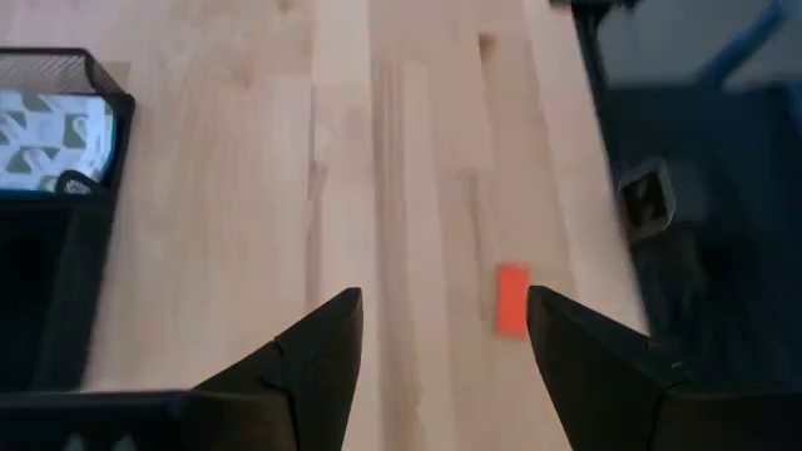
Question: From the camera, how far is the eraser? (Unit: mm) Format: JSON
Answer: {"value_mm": 271}

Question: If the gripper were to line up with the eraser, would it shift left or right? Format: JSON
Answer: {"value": "right"}

